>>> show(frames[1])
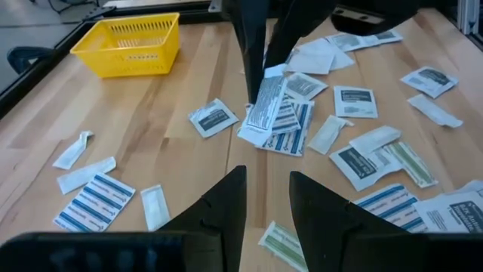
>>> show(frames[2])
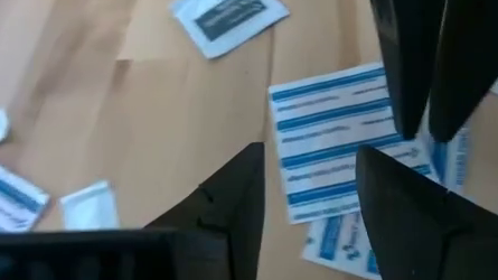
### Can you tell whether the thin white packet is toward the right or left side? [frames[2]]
Left.

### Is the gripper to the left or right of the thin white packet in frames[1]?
Right.

